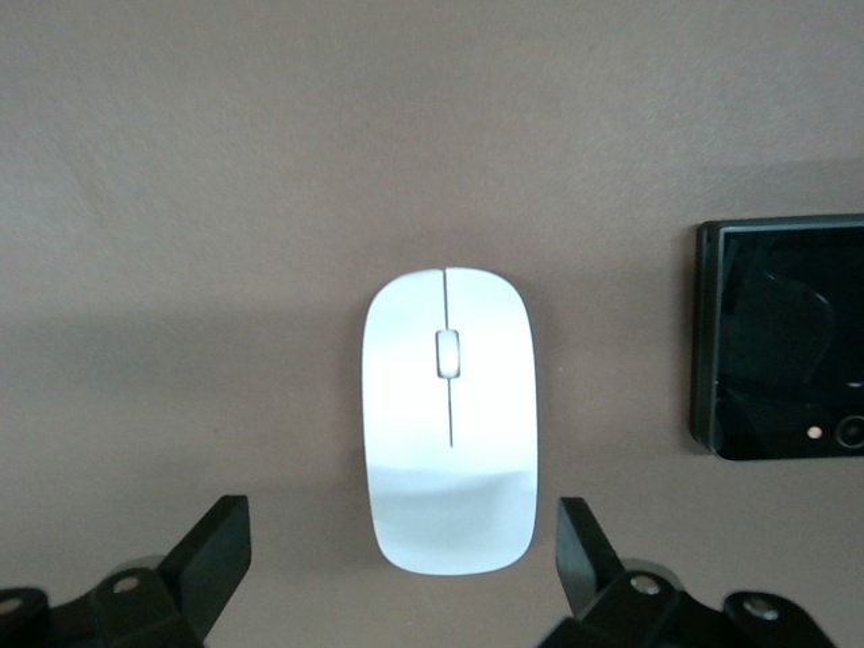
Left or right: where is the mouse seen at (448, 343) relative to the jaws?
Right.

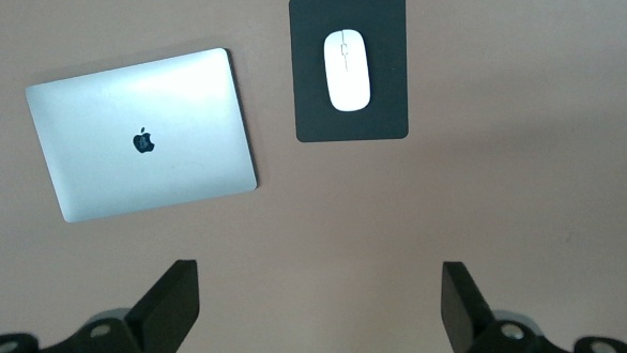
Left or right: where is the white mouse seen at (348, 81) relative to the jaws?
Right.

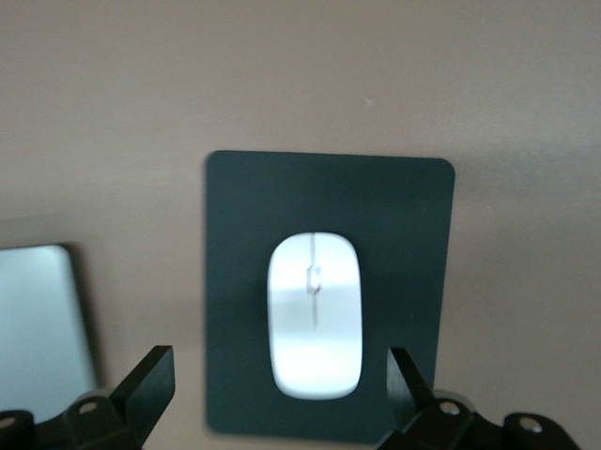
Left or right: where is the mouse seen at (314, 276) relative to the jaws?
Right.

